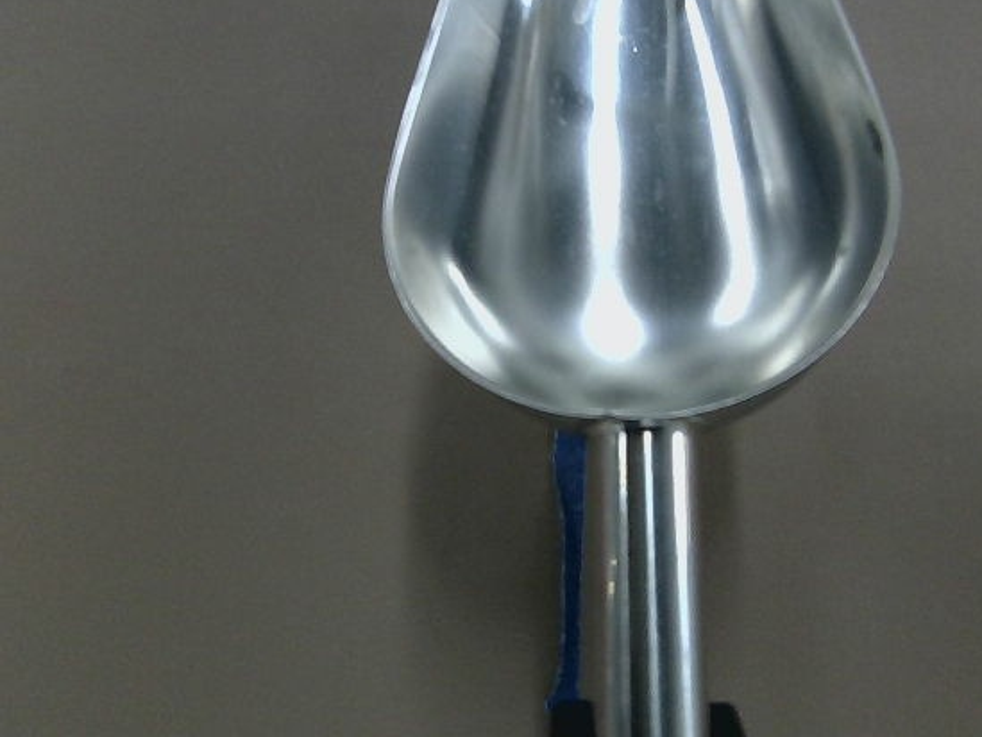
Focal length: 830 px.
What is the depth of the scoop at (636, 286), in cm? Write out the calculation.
Actual size ≈ 9.8 cm
Opposite edges: (385, 206), (828, 348)
Size in pixels = √((828 - 385)² + (348 - 206)²) = 465 px
Distance = focal length × actual size / size in pixels = 830 × 9.8 / 465 = 17.5 cm
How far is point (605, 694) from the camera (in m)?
0.14
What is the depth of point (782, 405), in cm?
24.8
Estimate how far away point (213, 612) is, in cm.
25.1
